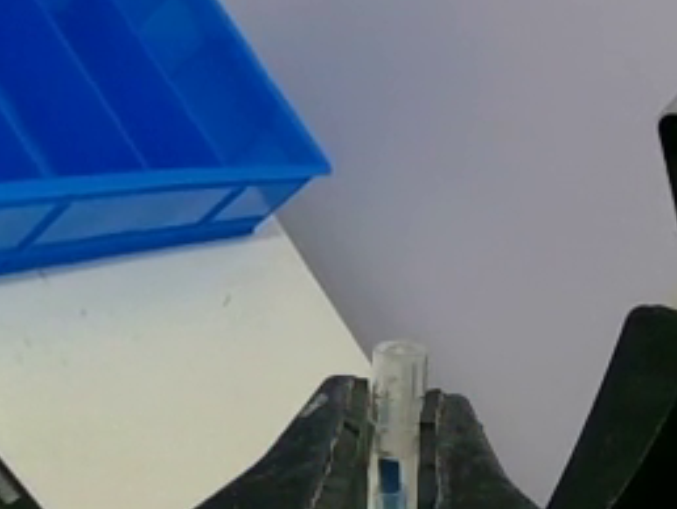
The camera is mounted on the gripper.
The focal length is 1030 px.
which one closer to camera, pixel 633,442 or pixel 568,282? pixel 633,442
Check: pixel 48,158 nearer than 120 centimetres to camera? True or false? true
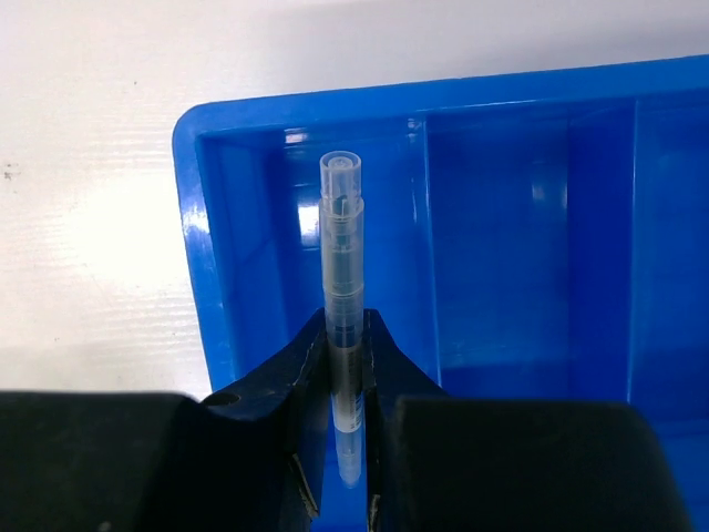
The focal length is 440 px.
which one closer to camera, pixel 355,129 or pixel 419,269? pixel 355,129
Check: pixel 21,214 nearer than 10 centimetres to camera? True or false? false
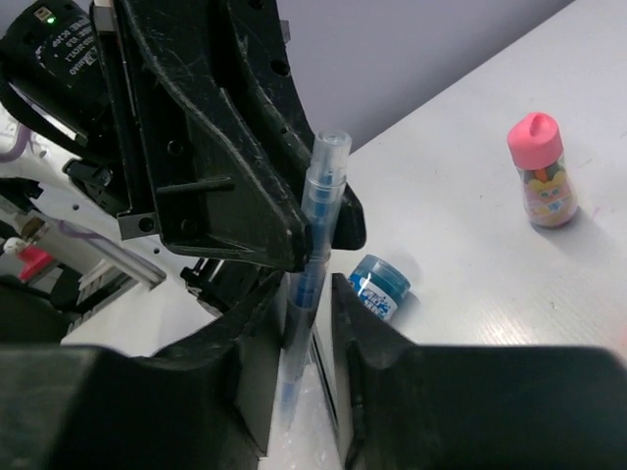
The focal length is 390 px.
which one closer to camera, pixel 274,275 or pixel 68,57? pixel 274,275
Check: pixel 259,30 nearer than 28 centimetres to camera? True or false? true
